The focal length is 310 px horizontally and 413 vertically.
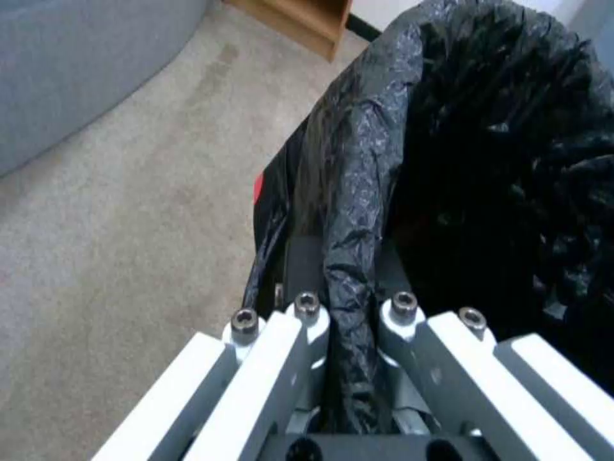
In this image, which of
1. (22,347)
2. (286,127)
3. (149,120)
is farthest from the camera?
(286,127)

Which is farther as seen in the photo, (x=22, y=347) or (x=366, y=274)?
(x=22, y=347)

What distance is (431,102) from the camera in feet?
0.53

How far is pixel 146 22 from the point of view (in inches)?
23.95

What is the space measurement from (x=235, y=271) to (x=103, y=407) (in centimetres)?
22.7

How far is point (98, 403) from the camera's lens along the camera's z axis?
0.37 m

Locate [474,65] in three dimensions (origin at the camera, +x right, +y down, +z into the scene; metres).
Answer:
(0.086, -0.063, 0.160)

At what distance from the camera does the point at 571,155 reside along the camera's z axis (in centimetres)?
17.9

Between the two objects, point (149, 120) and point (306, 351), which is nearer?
point (306, 351)

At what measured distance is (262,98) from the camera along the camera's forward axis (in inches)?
32.27

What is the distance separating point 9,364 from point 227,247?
0.958 feet

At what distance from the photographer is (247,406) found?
64 millimetres

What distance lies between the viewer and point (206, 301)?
481 mm

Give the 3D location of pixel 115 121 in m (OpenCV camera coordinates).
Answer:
(-0.369, -0.155, 0.594)

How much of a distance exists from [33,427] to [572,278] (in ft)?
1.65

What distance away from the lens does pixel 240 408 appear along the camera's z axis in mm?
63

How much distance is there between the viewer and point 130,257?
1.541 feet

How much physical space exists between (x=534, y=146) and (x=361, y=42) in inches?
47.83

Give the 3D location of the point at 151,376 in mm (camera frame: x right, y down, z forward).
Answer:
(-202, 142, 400)

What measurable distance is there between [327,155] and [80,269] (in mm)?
453

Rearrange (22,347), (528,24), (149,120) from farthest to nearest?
(149,120) → (22,347) → (528,24)

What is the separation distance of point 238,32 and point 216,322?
736 mm

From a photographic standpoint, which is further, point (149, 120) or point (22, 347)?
point (149, 120)
